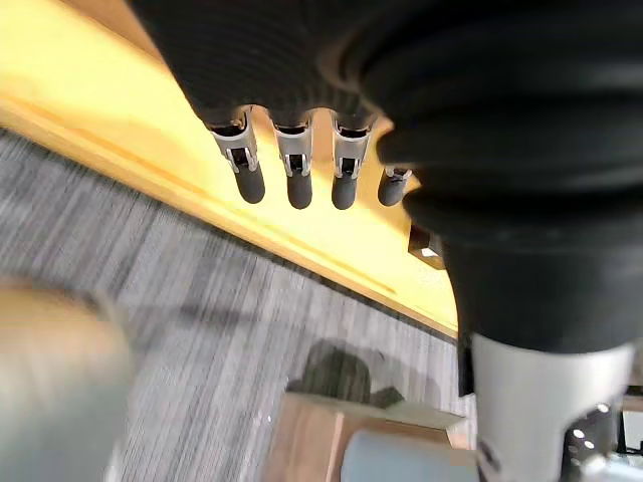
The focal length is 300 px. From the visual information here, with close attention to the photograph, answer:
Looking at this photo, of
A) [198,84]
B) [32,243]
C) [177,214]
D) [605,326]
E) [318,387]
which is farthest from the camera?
[318,387]

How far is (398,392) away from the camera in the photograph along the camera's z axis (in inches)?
31.72

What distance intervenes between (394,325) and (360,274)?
391mm

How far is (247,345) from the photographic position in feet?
1.898

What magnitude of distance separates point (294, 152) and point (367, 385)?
0.717 meters

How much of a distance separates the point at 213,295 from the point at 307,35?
1.828 ft

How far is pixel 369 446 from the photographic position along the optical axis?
1.543 ft

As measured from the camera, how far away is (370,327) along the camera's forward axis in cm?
78.5

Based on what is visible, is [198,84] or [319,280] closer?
[198,84]

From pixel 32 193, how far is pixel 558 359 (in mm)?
604

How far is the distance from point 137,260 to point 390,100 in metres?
0.544

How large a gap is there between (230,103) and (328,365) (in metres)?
0.674

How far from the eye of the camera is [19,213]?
1.364 feet

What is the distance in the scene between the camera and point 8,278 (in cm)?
39.8

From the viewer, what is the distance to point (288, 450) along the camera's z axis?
0.559 m

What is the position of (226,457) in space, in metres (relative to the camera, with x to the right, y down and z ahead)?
(-0.180, 0.355, 0.523)

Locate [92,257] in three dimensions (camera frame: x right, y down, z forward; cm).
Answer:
(-35.9, 1.0, 45.8)

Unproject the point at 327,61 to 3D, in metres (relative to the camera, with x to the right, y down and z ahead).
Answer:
(-0.001, -0.037, 0.060)

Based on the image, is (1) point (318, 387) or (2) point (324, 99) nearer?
(2) point (324, 99)

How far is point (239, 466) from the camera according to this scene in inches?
20.98

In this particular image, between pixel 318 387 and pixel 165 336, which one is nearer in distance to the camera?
pixel 165 336

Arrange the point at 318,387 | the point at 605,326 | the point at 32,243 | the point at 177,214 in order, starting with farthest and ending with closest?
1. the point at 318,387
2. the point at 177,214
3. the point at 32,243
4. the point at 605,326

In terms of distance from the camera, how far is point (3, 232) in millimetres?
402
